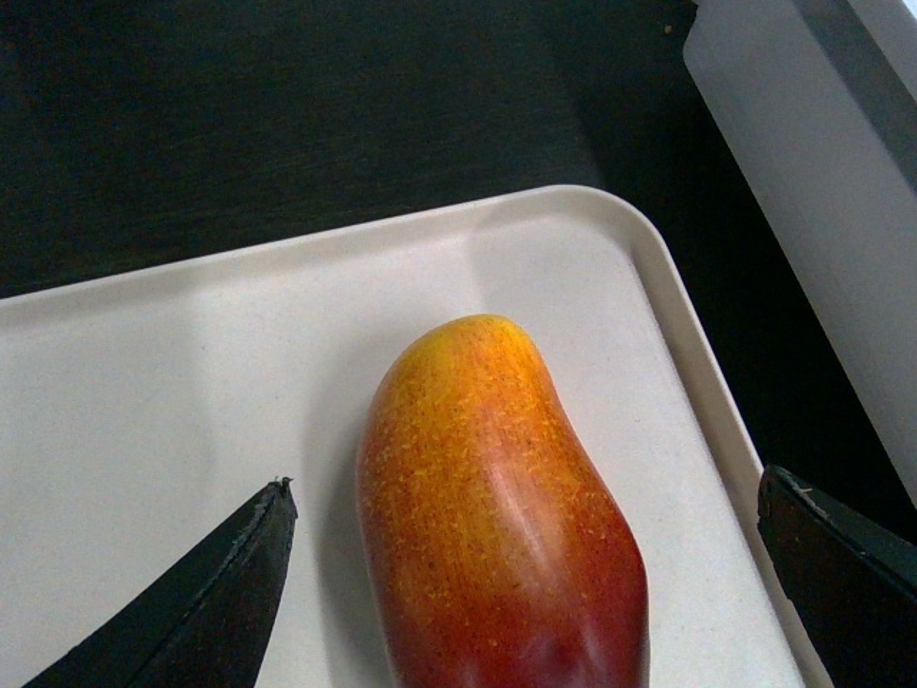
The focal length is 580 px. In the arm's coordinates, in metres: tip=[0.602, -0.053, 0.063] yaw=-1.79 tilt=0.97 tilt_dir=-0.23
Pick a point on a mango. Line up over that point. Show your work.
Mango: pixel (500, 531)
Going straight down, the gripper lands at: (515, 506)
Gap right in the picture: about -0.003 m
Gap up in the picture: about -0.005 m
Picture right, in the arm's axes = (cos(yaw), sin(yaw)) = (cos(-1.79), sin(-1.79)) = (-0.217, -0.976)
Picture up, in the arm's axes = (-sin(yaw), cos(yaw)) = (0.976, -0.217)
Move = gap right * picture right + gap up * picture up = -0.003 * (-0.217, -0.976) + (-0.005) * (0.976, -0.217) = (-0.004, 0.004) m
Goal = tip + move = (0.602, -0.053) + (-0.004, 0.004) = (0.598, -0.049) m
Distance to move = sqrt((-0.004)^2 + 0.004^2) = 0.006 m
Already lined up (within 0.02 m)? 0.006 < 0.02, so yes
